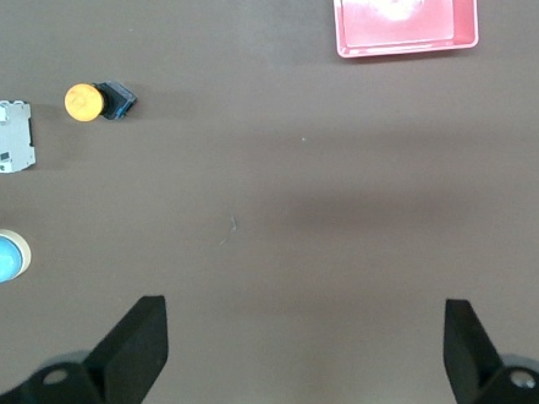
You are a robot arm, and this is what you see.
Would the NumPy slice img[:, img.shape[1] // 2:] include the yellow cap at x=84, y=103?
no
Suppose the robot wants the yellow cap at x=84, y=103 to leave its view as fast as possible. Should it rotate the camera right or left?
right
